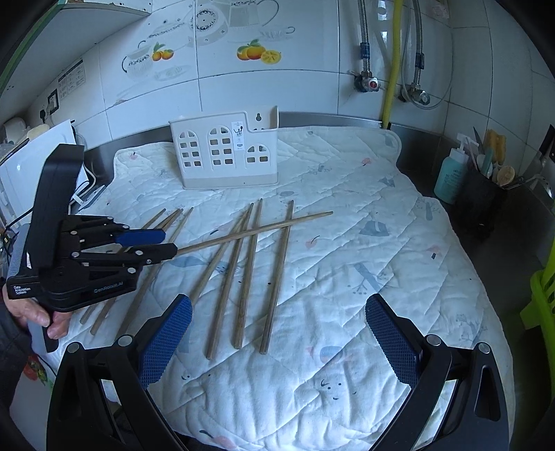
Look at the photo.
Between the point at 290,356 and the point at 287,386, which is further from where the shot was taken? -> The point at 290,356.
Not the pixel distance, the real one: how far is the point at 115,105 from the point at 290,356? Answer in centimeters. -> 72.4 cm.
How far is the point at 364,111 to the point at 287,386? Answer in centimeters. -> 55.1 cm.
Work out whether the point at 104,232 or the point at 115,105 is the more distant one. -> The point at 115,105.
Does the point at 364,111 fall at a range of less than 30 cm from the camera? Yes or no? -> No.
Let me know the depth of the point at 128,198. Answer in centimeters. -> 38.5 cm.
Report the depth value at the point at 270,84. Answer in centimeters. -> 40.1 cm.
